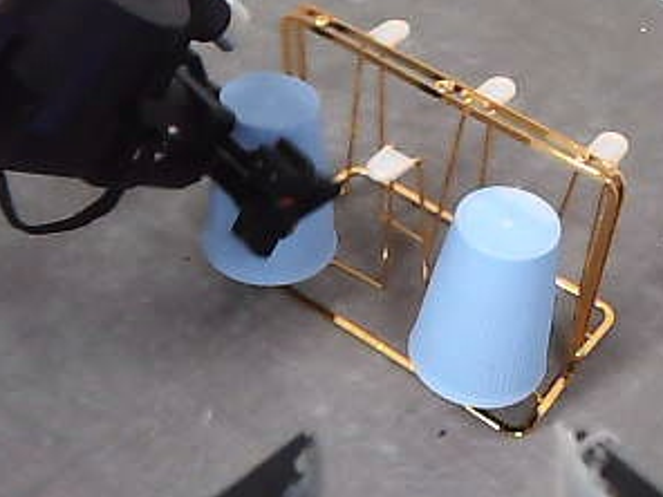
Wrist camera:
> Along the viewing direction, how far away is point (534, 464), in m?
Around 0.581 meters.
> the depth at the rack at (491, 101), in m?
It's roughly 0.544 meters from the lens.
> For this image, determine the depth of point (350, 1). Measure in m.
Approximately 0.891 meters.
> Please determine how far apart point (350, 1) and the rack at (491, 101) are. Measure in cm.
They're about 37.9 centimeters apart.
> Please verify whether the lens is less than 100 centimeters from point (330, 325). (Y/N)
Y.
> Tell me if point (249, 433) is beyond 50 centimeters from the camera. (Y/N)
Y.
